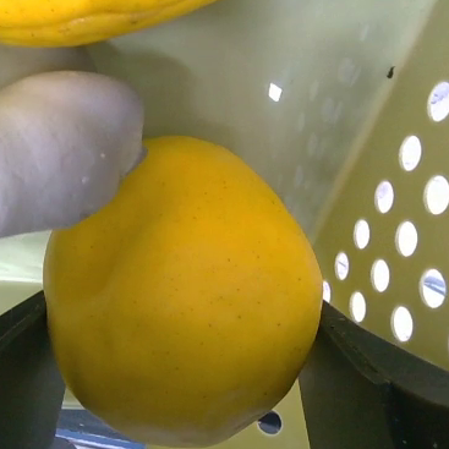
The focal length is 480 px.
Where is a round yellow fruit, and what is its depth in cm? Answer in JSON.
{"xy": [179, 295], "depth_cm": 9.5}
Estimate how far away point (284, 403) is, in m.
0.163
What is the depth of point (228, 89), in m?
0.128
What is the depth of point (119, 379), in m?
0.099
